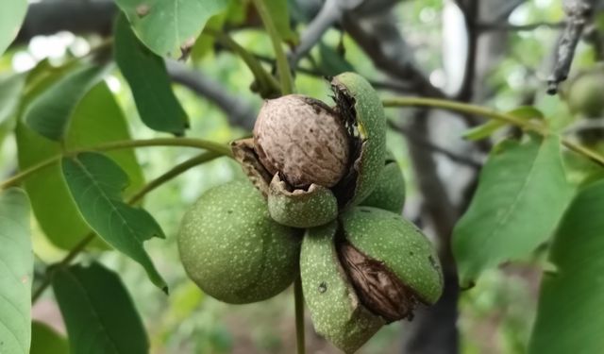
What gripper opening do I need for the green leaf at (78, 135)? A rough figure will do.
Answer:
approximately 2 inches
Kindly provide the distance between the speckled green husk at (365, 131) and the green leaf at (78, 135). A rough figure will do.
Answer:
approximately 7 inches
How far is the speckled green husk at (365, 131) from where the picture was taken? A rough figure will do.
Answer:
approximately 15 inches
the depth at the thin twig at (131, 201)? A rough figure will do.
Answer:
approximately 18 inches
